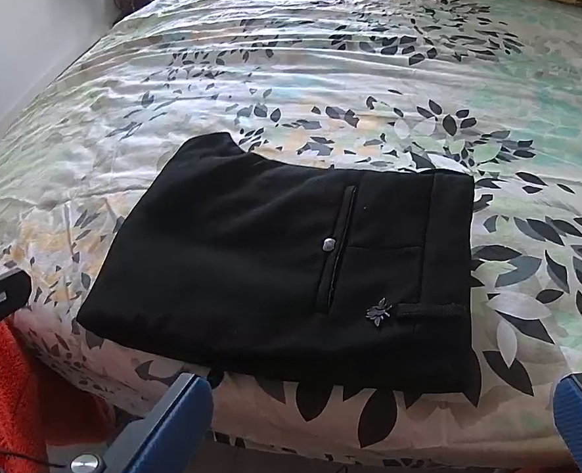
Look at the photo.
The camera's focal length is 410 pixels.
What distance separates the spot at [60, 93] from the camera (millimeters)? Approx. 752 mm.
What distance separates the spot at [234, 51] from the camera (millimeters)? Approx. 686 mm.
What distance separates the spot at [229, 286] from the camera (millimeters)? Approx. 307 mm.
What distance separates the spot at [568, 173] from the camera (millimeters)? Approx. 403 mm.
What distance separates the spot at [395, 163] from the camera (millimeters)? Approx. 440 mm.
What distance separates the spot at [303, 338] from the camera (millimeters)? Approx. 269 mm.
